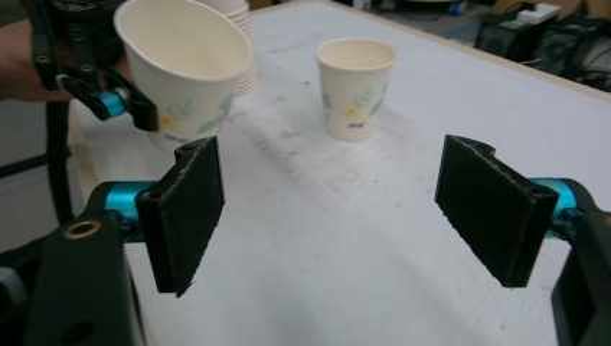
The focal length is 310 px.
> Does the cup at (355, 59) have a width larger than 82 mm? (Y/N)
N
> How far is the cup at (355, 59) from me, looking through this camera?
310 mm
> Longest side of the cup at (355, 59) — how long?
98 mm
